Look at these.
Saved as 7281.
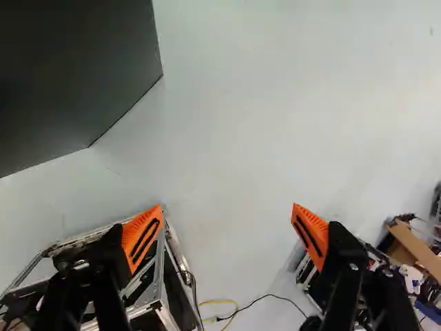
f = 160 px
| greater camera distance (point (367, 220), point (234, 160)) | point (367, 220) |
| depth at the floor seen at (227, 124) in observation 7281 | 90 centimetres |
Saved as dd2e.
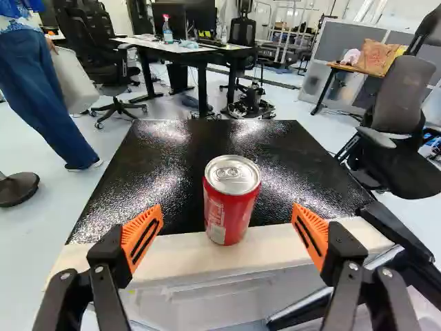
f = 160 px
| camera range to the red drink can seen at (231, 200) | 15 centimetres |
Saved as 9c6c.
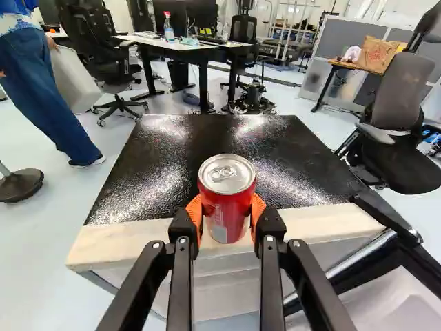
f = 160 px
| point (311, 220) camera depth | 24 centimetres |
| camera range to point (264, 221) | 14 centimetres |
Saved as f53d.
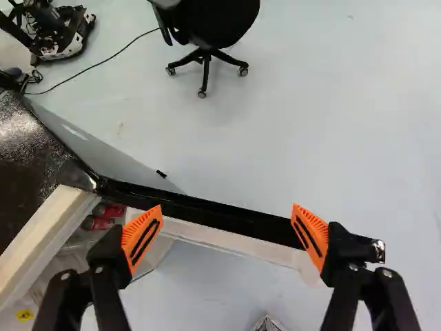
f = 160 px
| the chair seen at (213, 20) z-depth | 89 centimetres |
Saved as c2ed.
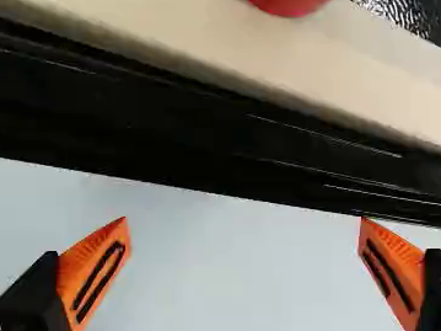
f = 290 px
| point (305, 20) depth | 12 centimetres |
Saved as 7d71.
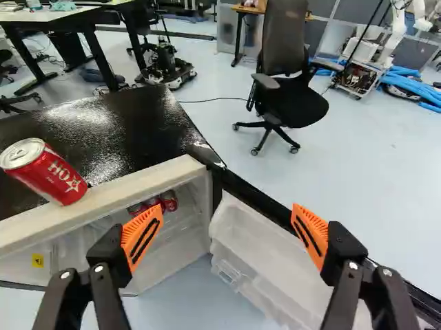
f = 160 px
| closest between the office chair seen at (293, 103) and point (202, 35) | the office chair seen at (293, 103) |
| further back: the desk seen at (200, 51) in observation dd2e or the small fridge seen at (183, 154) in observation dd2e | the desk |
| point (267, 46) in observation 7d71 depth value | 111 centimetres |
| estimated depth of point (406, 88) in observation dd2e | 98 centimetres |
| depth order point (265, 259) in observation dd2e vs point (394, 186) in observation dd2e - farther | point (394, 186) in observation dd2e |
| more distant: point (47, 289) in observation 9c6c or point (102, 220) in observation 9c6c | point (47, 289) in observation 9c6c |
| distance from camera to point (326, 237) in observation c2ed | 107 centimetres |
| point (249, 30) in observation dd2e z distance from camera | 215 centimetres |
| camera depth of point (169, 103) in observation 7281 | 78 centimetres |
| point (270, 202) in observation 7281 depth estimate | 113 centimetres |
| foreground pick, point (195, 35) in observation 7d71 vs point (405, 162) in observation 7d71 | point (405, 162) in observation 7d71 |
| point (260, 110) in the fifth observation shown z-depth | 13 centimetres |
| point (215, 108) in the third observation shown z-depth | 252 centimetres |
